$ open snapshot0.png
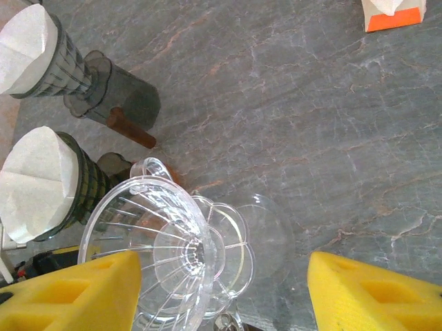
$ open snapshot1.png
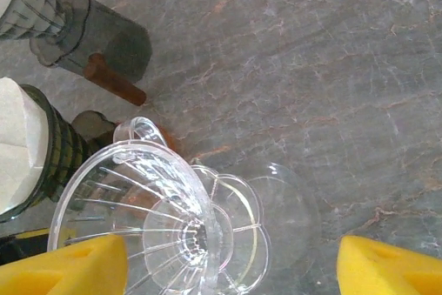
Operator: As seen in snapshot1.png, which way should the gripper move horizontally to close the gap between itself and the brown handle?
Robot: Left
